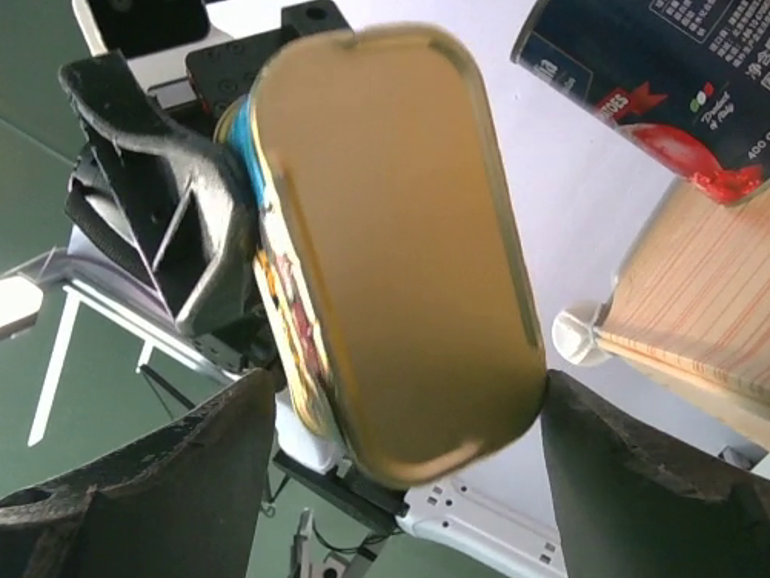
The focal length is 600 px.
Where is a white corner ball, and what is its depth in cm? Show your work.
Position in the image: (572, 331)
Edges: (571, 306), (585, 366)
Size in pixels = √((585 - 571)² + (366 - 306)²) = 62 px
Physical size ≈ 3.2 cm
Depth = focal length × physical size / size in pixels = 600 × 3.2 / 62 = 31.0 cm
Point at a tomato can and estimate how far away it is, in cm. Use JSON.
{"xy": [681, 45], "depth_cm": 20.4}
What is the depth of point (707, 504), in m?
0.070
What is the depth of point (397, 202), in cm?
12.3
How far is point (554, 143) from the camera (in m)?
0.670
